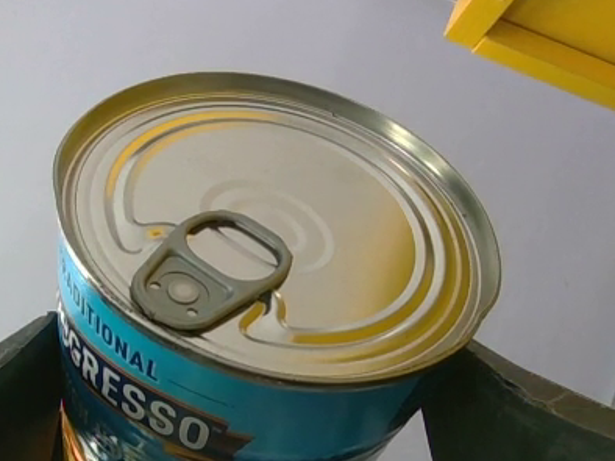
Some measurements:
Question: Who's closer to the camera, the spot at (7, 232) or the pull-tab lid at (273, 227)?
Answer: the pull-tab lid at (273, 227)

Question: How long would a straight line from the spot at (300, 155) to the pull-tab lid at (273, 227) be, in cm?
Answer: 2.3 centimeters

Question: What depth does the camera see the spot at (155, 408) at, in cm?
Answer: 9.6 centimeters

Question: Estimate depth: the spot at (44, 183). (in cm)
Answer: 68.5 centimeters

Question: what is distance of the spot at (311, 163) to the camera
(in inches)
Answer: 5.0 inches

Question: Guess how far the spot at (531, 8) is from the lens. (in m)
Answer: 0.213 meters

